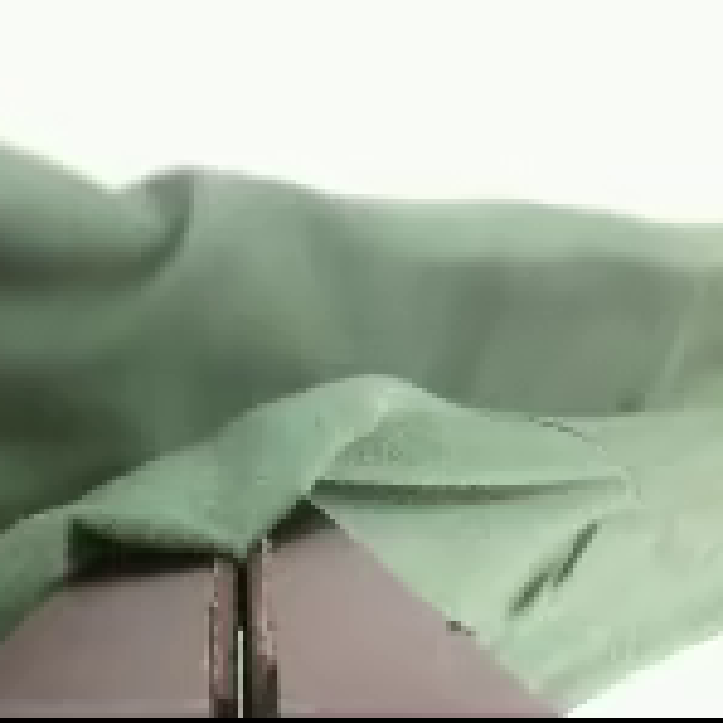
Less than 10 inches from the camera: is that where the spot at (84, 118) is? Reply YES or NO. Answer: YES
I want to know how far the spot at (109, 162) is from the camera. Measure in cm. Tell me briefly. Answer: The spot at (109, 162) is at a depth of 20.4 centimetres.
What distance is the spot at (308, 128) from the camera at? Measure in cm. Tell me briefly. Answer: From where the picture was taken, the spot at (308, 128) is about 23.4 centimetres away.
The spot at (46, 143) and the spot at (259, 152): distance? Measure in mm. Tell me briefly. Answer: The straight-line distance between the spot at (46, 143) and the spot at (259, 152) is 48 millimetres.
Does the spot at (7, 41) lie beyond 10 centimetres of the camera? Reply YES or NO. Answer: YES
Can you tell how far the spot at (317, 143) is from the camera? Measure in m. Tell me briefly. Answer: From the viewpoint of this photo, the spot at (317, 143) is 0.238 metres away.
